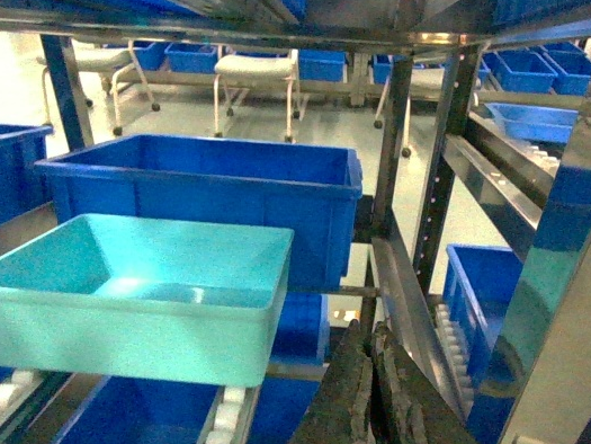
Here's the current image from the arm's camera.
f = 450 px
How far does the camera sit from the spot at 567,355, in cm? 18.0 centimetres
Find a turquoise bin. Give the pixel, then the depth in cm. 139,289, 68.3 centimetres
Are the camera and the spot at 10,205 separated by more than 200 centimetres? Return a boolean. false
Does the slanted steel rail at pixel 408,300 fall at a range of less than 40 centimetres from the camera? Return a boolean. false
